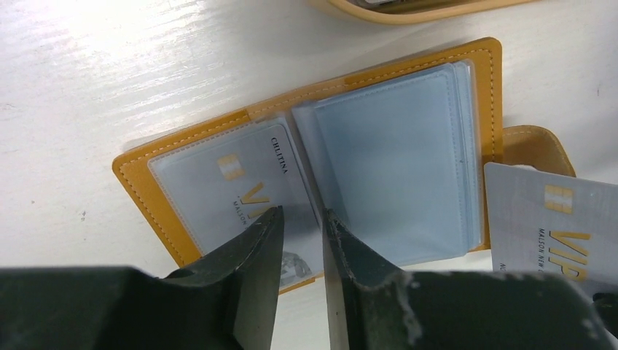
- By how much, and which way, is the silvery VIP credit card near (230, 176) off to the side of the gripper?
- left by 3.1 centimeters
